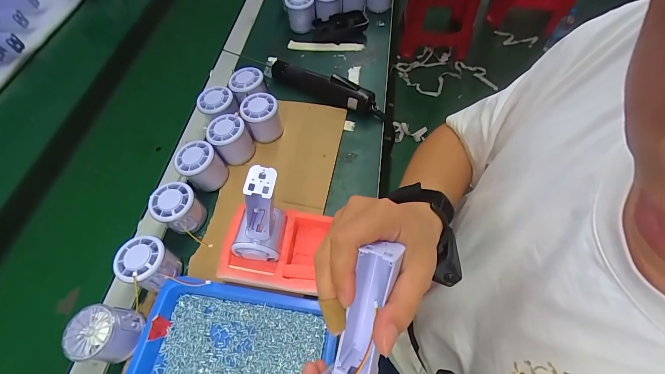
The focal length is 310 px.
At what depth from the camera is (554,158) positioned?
0.250 meters

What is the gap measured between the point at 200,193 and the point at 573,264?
44.0 cm

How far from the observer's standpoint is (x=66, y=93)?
2.278ft

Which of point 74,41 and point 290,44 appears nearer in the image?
point 290,44

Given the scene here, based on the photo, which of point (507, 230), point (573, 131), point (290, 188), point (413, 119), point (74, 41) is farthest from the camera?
point (413, 119)

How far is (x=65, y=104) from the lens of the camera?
2.262 ft

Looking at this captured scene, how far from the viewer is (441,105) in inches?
62.32

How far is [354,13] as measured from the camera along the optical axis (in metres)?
0.619

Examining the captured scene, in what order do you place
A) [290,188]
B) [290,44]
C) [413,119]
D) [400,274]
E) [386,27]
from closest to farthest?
1. [400,274]
2. [290,188]
3. [290,44]
4. [386,27]
5. [413,119]

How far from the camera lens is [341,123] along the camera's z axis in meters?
0.517

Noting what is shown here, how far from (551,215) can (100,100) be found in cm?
119.9

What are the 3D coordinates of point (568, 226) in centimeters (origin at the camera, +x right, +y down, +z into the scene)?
(17.1, 2.9, 22.8)

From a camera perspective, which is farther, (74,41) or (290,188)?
(74,41)

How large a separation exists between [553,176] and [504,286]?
0.108m

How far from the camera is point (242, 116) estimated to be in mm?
454

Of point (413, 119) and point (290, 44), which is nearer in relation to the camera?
point (290, 44)

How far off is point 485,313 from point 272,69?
0.494 m

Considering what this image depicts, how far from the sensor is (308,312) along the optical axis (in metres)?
0.369

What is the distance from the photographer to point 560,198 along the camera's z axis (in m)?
0.236

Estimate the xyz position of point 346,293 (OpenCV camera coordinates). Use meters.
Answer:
(0.009, 0.067, 0.196)

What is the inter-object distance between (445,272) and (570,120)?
16.6cm

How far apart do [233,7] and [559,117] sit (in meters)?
0.762

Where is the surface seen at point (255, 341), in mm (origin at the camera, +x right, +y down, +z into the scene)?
(-91, 181, 361)
